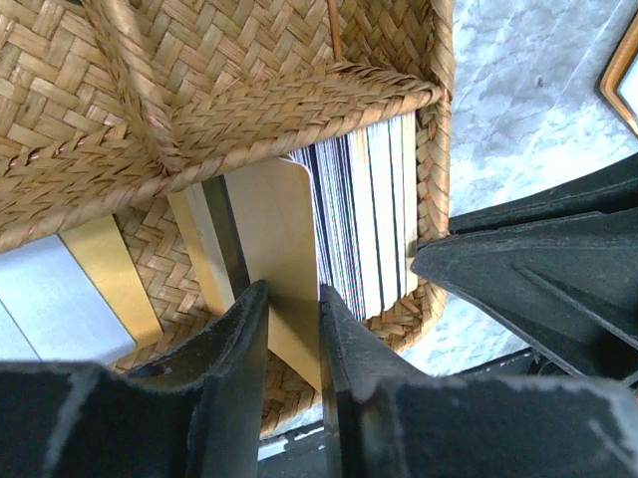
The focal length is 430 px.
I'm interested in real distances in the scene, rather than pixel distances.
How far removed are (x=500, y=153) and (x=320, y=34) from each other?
0.147 meters

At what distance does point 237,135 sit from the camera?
0.371ft

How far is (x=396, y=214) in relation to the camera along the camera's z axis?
0.516ft

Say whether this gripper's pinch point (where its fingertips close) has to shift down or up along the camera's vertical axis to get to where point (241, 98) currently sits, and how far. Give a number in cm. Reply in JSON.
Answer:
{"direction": "up", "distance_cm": 6.6}

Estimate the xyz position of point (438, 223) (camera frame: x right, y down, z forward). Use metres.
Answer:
(0.044, -0.006, 0.158)

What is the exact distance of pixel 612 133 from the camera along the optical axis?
1.035 ft

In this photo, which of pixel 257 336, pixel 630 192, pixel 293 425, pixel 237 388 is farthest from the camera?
pixel 293 425

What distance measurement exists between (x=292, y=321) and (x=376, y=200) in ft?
0.165

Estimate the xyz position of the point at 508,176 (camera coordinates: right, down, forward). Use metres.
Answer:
(0.120, -0.039, 0.272)

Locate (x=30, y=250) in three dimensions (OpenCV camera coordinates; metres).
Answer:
(-0.096, 0.004, 0.141)

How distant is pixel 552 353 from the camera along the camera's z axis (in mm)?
153

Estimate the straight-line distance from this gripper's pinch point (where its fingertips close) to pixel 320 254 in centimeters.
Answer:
1.5

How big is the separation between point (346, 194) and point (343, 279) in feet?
0.113

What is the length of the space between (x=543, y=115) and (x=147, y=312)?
0.249 m

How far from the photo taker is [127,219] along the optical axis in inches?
6.05

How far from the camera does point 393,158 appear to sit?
14.4 cm

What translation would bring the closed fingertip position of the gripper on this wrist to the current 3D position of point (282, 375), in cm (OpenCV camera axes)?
(-0.7, 3.5, 1.9)

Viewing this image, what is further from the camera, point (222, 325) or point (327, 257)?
point (327, 257)

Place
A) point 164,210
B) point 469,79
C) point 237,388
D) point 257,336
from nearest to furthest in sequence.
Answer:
point 237,388, point 257,336, point 164,210, point 469,79

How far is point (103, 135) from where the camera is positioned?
0.131 metres

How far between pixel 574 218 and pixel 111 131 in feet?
0.488

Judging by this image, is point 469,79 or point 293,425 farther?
point 293,425

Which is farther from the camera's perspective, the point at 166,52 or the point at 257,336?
the point at 166,52

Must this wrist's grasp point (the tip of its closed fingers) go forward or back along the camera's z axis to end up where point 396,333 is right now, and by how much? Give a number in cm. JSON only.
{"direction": "forward", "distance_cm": 3.3}

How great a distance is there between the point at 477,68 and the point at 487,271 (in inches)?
4.63

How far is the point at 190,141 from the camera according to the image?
0.375 ft

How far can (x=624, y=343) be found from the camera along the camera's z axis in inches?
5.81
